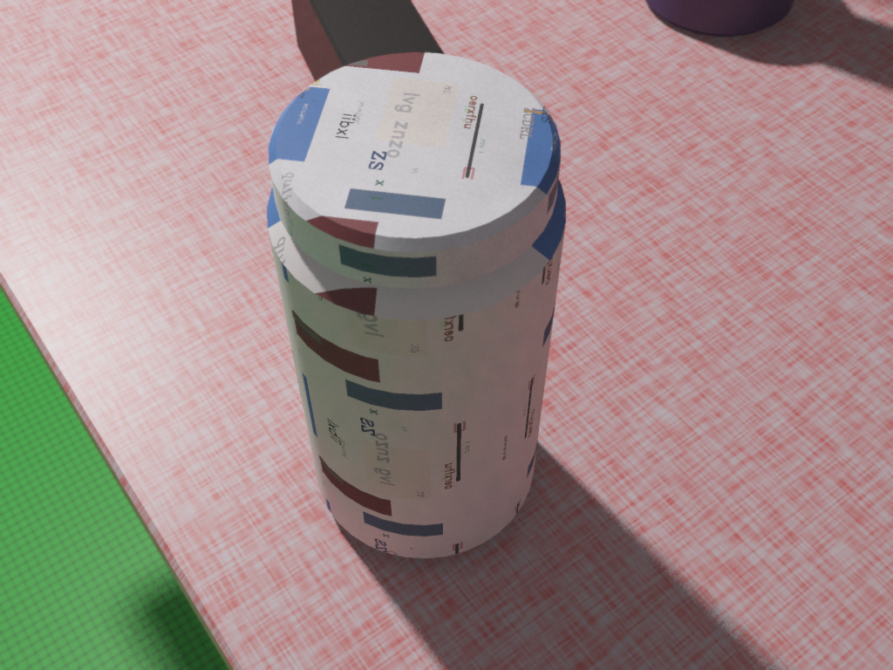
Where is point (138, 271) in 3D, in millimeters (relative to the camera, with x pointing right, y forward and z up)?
(-115, 382, 23)

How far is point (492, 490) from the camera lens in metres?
0.285

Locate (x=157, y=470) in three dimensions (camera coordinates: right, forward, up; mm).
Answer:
(-93, 329, -43)

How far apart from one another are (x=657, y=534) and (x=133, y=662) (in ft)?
2.580

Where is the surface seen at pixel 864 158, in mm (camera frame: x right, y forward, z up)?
(171, 420, 72)

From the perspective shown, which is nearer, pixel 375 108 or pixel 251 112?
pixel 375 108

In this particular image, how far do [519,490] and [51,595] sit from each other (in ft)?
2.774

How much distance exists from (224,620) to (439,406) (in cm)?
10.7

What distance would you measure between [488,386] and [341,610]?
0.322ft

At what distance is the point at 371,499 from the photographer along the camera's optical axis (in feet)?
0.925

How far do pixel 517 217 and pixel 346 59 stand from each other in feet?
0.651

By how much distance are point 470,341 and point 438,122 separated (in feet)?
0.158

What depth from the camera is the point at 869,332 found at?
36.4 centimetres

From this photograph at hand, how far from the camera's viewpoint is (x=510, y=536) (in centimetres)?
31.5

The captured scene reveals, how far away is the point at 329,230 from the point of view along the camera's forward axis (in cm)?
20.6

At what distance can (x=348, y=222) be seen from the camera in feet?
0.674

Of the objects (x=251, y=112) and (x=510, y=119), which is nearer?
(x=510, y=119)

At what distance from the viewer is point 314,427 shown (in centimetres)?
27.7

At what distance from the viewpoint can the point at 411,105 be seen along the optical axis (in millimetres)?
228

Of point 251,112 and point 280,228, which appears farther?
point 251,112

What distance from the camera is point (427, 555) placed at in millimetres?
302
